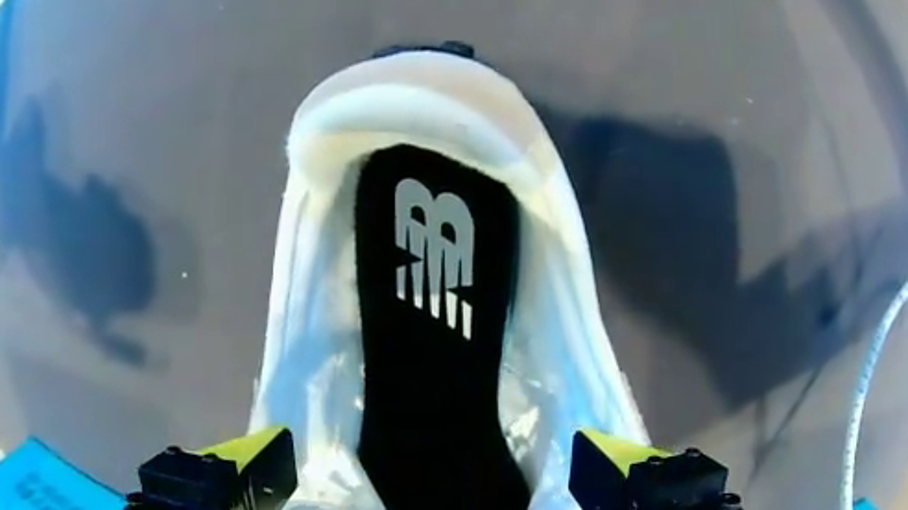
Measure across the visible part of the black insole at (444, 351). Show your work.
Physical size ≈ 5.5 cm
Endpoints: (364, 354), (502, 349)
Size in pixels = √((502 - 364)² + (354 - 349)²) = 138 px
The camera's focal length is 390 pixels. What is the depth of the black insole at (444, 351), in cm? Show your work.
Distance = focal length · physical size / size in pixels = 390 · 5.5 / 138 = 15.5 cm
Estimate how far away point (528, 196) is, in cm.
8.6
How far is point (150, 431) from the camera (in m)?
0.23
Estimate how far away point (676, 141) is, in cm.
15.9
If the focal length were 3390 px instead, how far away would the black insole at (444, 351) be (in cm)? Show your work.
Distance = focal length · physical size / size in pixels = 3390 · 5.5 / 138 = 135.1 cm
